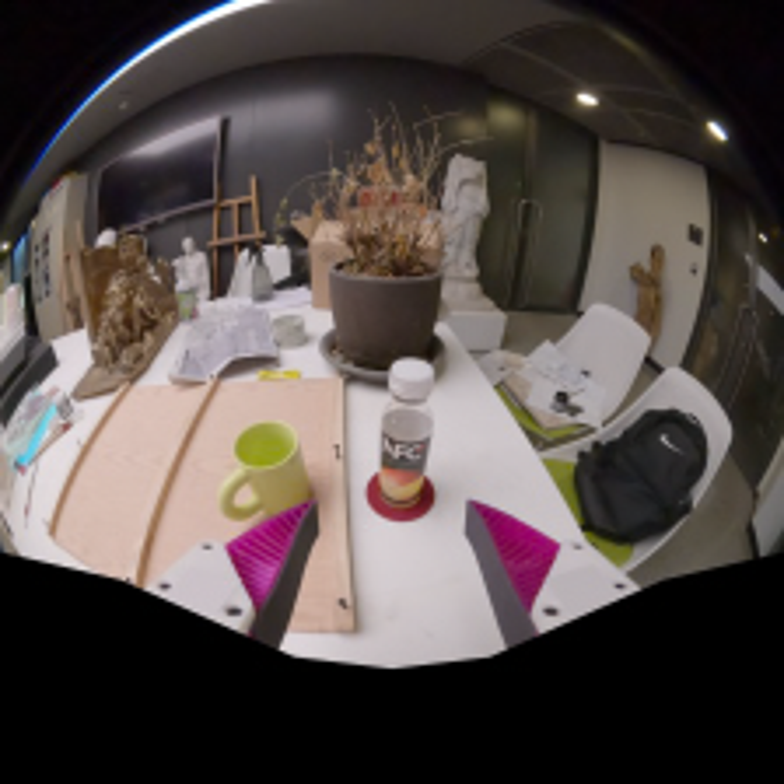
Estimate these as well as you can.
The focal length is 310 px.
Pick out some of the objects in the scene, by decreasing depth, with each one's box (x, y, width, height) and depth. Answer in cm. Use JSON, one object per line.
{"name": "wooden easel", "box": [206, 175, 60, 123], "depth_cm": 204.6}
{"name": "white plaster statue", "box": [441, 154, 53, 158], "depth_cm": 181.3}
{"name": "white chair", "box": [556, 304, 95, 120], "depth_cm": 99.5}
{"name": "clear plastic bottle", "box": [252, 248, 21, 53], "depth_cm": 92.4}
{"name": "red round coaster", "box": [368, 472, 66, 50], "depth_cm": 37.0}
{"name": "yellow-green mug", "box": [220, 424, 92, 98], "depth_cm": 28.3}
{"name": "clear plastic bottle", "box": [378, 360, 56, 148], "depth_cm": 28.2}

